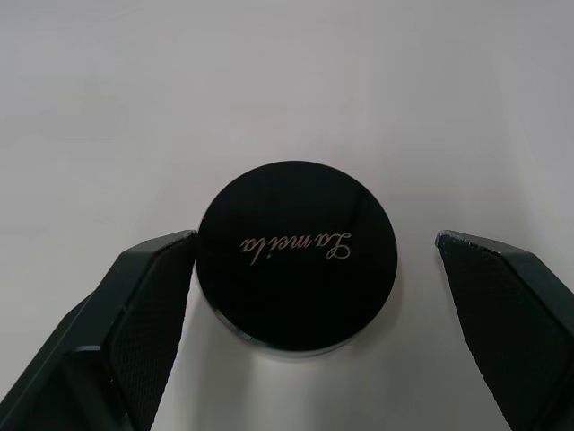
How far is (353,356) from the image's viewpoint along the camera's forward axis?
0.099 m

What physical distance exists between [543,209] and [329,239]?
3.39 inches

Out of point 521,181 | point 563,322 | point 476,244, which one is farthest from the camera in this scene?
point 521,181

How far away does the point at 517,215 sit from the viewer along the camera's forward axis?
12.1 cm

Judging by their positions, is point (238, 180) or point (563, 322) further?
point (238, 180)

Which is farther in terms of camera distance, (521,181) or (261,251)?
(521,181)

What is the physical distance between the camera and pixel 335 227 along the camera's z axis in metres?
0.092

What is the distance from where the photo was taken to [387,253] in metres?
0.090

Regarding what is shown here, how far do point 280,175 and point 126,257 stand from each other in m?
0.045

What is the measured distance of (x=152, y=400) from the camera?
0.069 m

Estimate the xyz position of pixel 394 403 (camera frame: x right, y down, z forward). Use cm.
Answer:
(2.8, 5.0, 9.1)

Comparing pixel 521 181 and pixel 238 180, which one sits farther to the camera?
pixel 521 181

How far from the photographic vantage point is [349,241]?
0.090 m

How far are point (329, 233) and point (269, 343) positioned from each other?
0.031m

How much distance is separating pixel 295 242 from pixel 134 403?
0.158 feet

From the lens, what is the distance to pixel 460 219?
0.393 feet

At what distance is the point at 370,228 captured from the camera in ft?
0.302

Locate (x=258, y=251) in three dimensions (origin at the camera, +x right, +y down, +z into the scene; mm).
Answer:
(-7, 10, 89)

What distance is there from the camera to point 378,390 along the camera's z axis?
9.4 cm

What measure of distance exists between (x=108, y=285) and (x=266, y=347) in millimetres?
39

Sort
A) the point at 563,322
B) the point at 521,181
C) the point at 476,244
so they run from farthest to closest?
the point at 521,181 → the point at 476,244 → the point at 563,322

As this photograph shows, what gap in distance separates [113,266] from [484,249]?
0.078 meters

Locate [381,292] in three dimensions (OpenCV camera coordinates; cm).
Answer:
(2.4, 1.9, 8.7)
